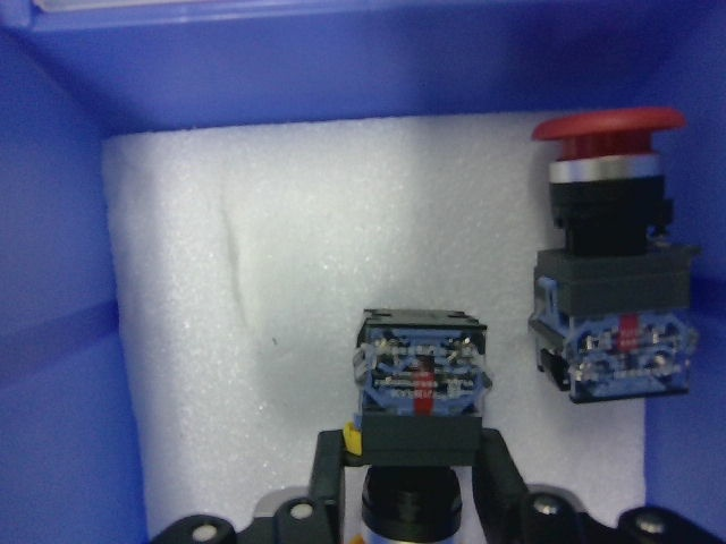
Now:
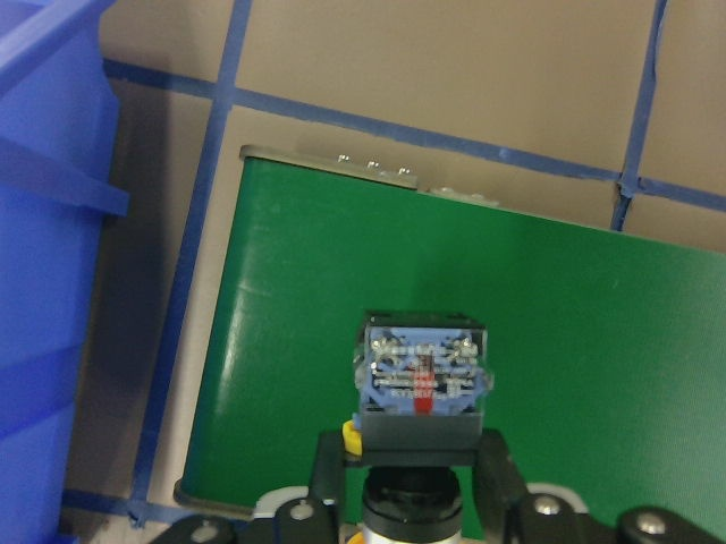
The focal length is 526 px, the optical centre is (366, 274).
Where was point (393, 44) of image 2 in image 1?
out of view
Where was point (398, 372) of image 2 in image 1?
moved
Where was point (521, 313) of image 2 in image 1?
out of view
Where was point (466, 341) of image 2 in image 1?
moved
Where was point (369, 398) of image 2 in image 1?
moved
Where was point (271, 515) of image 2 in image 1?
on the gripper
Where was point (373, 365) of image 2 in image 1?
moved
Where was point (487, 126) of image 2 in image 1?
out of view
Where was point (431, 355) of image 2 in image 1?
moved
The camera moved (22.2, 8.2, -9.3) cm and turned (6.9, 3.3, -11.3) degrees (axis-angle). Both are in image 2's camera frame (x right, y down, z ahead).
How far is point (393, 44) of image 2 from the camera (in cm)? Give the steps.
In image 1: out of view, so can't triangulate
Depth by eye ~ 30.9 cm
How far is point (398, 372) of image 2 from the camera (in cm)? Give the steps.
In image 1: it moved, so can't triangulate
Depth by eye ~ 14.4 cm
